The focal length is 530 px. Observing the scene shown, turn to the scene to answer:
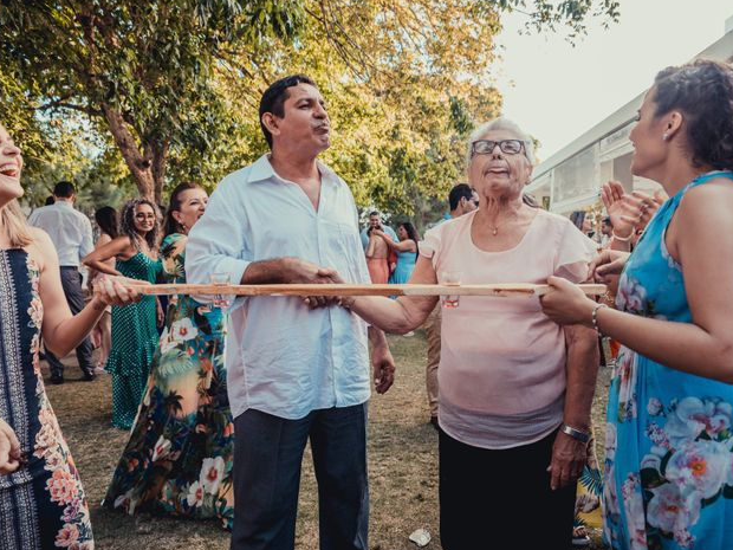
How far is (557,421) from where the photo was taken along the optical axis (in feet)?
7.31

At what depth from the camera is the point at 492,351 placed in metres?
2.21

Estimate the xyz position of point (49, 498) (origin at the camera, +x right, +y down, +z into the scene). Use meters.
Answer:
(-1.04, 0.73, 1.73)

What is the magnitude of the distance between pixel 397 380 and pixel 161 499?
13.8 ft

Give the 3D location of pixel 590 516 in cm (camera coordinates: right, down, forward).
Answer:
(150, 162, 355)

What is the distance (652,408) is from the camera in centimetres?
169

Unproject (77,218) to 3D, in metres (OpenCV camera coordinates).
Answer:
(-4.64, -0.91, 8.45)

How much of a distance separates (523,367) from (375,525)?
6.91 ft

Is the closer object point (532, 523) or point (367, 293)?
point (367, 293)

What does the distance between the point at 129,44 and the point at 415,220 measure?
136 feet

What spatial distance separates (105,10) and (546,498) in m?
7.51

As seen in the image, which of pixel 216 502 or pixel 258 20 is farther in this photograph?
pixel 258 20

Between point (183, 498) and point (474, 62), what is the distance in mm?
8623

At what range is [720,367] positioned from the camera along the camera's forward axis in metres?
1.40

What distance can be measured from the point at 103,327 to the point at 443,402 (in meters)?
7.59

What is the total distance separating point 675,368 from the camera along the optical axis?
1.48 meters

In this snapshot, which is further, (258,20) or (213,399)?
(258,20)

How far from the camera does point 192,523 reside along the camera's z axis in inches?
148

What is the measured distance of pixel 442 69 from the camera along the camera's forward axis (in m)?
9.58

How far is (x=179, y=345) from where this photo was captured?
13.0ft

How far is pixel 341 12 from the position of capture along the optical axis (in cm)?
899

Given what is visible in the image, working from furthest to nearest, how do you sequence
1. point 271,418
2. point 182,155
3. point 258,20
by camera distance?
1. point 182,155
2. point 258,20
3. point 271,418

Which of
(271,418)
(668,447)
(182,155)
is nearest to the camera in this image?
(668,447)
